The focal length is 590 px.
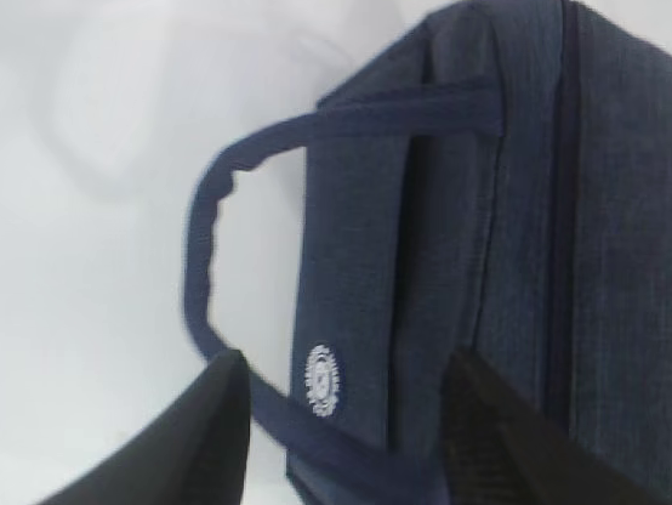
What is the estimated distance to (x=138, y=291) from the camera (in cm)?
34.5

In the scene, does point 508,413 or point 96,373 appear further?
point 96,373

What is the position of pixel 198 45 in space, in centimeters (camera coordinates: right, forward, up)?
(-8.3, 36.0, 12.5)

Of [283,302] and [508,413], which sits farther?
[283,302]

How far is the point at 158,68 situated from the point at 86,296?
0.458 feet

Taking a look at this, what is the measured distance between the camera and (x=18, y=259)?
33.6cm

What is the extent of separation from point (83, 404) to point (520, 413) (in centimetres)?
30.4

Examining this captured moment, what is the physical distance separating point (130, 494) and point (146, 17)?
0.34 m

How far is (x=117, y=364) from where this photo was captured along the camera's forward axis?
1.122ft

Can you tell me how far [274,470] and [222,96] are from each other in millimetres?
227

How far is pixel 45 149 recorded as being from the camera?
0.34 meters

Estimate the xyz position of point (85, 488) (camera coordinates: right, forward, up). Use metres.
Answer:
(-0.030, 0.073, -0.028)

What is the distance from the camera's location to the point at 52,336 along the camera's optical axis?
1.106 feet

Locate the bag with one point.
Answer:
(554,205)

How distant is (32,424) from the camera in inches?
13.11

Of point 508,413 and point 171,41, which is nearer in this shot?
point 508,413

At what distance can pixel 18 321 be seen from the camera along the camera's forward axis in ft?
1.10

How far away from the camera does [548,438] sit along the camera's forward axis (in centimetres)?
8.5
